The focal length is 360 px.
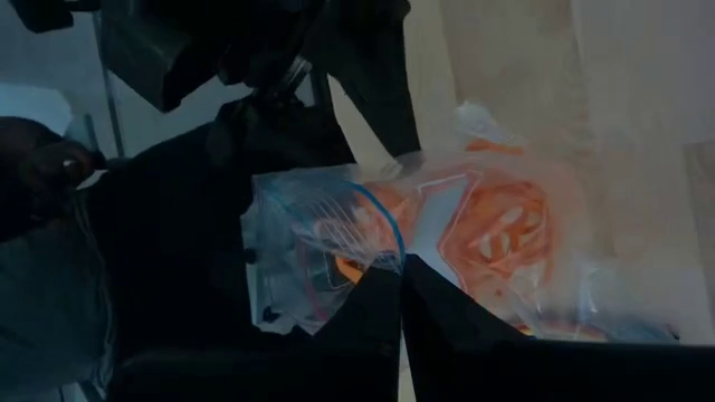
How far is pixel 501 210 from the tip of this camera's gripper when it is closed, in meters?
0.192

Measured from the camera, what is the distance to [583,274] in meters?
0.254

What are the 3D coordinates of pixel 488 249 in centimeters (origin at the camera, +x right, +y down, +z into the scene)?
(10.1, 3.7, 27.9)

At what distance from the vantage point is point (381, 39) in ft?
0.567

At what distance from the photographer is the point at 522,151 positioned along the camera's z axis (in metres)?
0.266

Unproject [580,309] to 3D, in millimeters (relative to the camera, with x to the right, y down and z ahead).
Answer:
(160, 78, 258)

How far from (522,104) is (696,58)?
0.095 m

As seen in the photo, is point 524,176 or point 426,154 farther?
point 426,154

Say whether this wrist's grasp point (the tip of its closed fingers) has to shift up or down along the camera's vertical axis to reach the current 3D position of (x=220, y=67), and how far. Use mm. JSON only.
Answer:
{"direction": "up", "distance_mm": 88}

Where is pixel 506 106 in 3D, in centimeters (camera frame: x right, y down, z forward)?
(11.0, -7.1, 26.8)

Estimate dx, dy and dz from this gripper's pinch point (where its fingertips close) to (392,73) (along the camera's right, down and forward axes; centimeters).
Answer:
(0.6, -8.1, 6.6)

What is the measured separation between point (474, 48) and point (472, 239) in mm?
147

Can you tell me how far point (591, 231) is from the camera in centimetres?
24.9

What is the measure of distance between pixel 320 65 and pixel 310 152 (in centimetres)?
6.2

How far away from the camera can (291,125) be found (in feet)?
0.726

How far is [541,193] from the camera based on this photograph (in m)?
0.263

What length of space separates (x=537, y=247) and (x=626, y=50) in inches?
5.53

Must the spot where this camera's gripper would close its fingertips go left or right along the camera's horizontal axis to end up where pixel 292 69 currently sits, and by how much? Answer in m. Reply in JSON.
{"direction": "left", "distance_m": 0.047}

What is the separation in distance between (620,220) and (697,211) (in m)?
0.038

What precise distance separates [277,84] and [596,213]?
0.226m

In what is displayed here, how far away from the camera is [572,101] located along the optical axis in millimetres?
245

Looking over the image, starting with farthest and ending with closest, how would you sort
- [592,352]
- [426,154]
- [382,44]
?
1. [426,154]
2. [382,44]
3. [592,352]

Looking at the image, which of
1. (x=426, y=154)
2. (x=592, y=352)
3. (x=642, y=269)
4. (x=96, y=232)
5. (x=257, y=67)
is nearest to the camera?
(x=592, y=352)

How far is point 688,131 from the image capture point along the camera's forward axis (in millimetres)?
215

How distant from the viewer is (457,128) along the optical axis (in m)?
0.290

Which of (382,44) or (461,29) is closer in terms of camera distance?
(382,44)

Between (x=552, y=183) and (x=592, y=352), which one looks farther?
(x=552, y=183)
